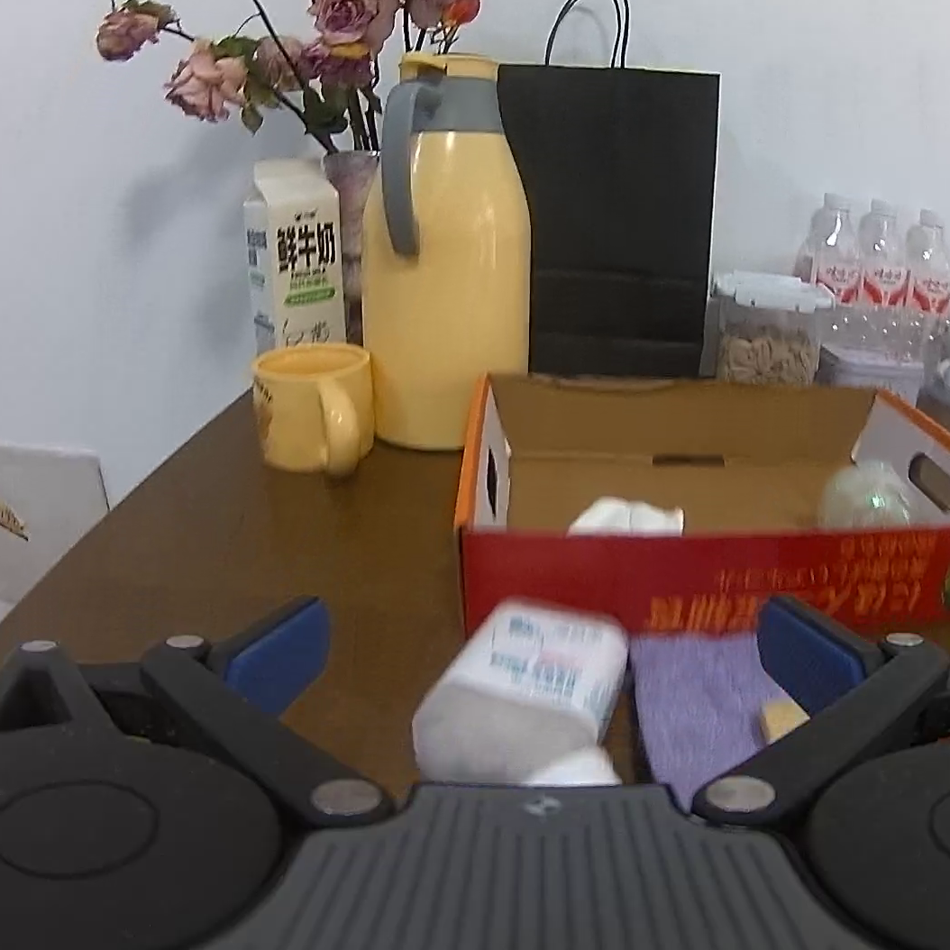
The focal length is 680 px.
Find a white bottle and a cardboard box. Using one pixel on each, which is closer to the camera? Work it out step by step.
White bottle: pixel (522, 705), depth ≈ 23.0 cm
Cardboard box: pixel (747, 461), depth ≈ 53.7 cm
Compare the depths: 23.0 < 53.7
Closer to the camera: white bottle
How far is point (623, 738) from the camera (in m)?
0.269
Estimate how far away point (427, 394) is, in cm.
52.3
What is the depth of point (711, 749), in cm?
24.0
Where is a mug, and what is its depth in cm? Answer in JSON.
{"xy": [312, 391], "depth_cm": 46.7}
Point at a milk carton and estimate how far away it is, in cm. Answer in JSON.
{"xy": [291, 208], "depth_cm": 54.7}
